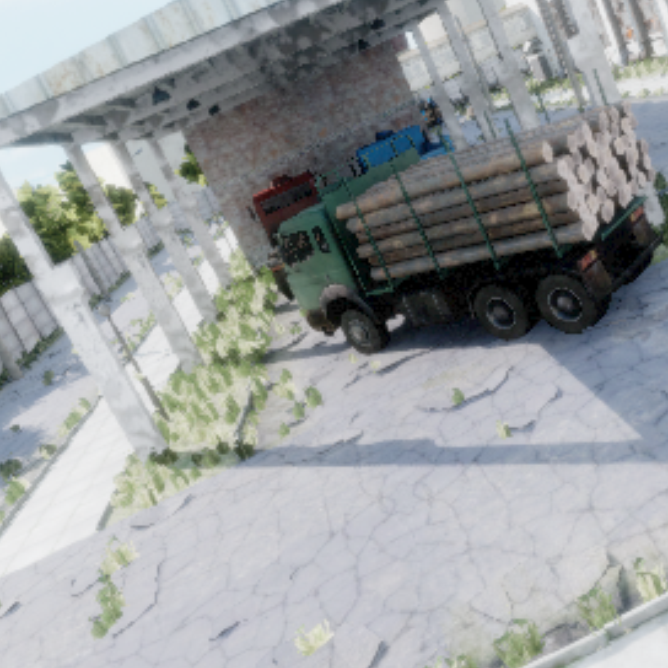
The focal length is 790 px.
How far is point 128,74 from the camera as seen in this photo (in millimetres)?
16752

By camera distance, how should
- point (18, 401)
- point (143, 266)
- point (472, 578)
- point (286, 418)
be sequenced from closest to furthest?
point (472, 578) < point (286, 418) < point (143, 266) < point (18, 401)

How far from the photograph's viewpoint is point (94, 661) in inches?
470

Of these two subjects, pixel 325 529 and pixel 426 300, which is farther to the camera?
pixel 426 300

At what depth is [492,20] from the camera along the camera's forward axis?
23234 mm

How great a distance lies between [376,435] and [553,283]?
14.0 feet

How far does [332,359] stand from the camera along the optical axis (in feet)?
65.4

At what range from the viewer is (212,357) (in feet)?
83.0

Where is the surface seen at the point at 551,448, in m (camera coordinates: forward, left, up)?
(11.05, -3.15, -1.60)

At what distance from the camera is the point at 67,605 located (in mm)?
14110

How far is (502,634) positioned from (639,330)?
22.6 feet

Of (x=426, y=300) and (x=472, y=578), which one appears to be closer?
(x=472, y=578)

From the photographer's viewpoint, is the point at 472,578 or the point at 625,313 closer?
the point at 472,578

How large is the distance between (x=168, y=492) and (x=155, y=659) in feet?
19.1

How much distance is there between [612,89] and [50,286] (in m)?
13.2

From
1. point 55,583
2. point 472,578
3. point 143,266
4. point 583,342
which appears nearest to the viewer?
point 472,578

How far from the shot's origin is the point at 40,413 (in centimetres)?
3076

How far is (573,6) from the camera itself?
16623mm

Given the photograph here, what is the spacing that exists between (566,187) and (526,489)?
17.4 feet

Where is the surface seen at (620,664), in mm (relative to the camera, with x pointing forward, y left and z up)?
(7086, -2631, -2974)

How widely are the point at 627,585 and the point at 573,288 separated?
697 centimetres

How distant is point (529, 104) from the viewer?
78.4 ft

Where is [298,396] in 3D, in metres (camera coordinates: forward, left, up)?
(18.63, 0.69, -1.37)
